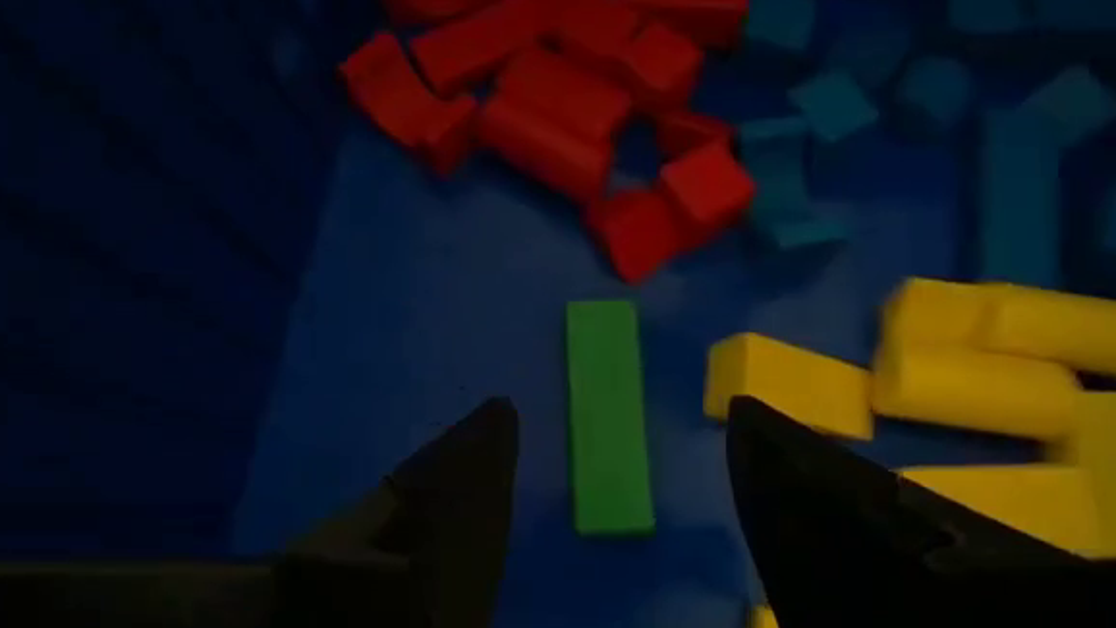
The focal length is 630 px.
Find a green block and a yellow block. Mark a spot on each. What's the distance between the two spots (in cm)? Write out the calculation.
Green block: pixel (613, 501), depth ≈ 23.0 cm
Yellow block: pixel (806, 383), depth ≈ 24.1 cm
Difference in the image plane ≈ 8.6 cm
Depth difference = 24.1 − 23.0 = 1.1 cm
Total distance = √(difference in the image plane² + depth difference²) = √(8.6² + 1.1²) = 8.7 cm
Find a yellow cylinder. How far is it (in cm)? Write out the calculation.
Location: (1107, 337)
Opposite edges: (1075, 367), (1086, 298)
Apparent size = √((1086 − 1075)² + (367 − 298)²) = 70 px
Actual size ≈ 2.6 cm
Distance = focal length × actual size / apparent size = 630 × 2.6 / 70 = 23.4 cm
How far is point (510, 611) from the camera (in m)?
0.228
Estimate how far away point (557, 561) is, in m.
0.234
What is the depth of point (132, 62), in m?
0.169
